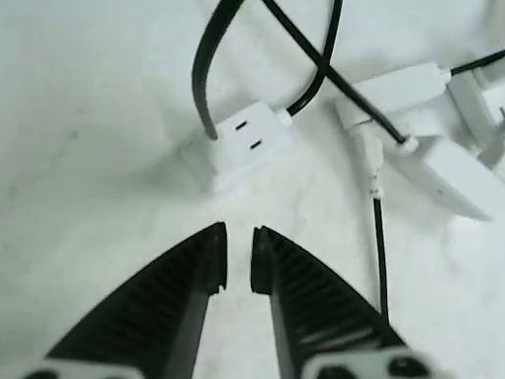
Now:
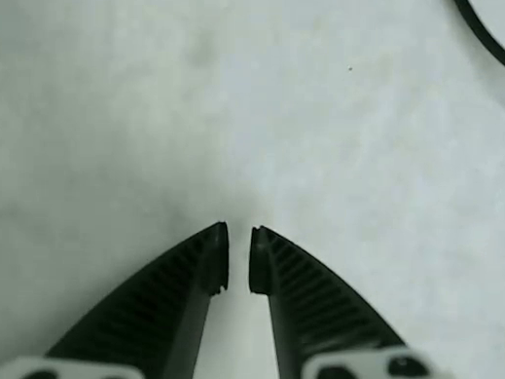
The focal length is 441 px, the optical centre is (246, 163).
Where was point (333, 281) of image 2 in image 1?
on the gripper
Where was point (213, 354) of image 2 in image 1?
out of view
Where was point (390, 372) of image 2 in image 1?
on the gripper
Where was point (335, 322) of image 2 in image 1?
on the gripper
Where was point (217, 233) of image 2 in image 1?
on the gripper
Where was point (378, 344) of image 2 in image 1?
on the gripper
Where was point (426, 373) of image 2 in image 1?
on the gripper
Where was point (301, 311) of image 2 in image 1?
on the gripper
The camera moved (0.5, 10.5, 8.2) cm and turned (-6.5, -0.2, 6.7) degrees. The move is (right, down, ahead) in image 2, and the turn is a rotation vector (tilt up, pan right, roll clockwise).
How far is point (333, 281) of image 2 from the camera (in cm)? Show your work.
Match in image 1: it moves with the camera, so can't triangulate
Depth ≈ 10.1 cm
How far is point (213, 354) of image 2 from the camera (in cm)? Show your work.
Match in image 1: out of view, so can't triangulate
Depth ≈ 13.5 cm
